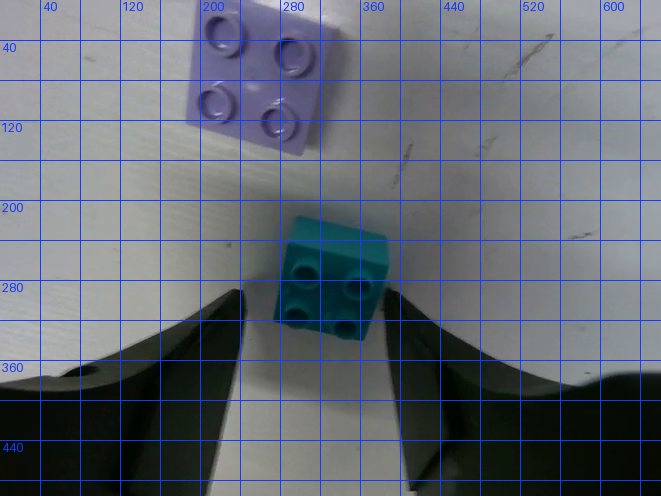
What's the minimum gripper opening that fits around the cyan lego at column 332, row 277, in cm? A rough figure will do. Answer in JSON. {"estimate_cm": 3}
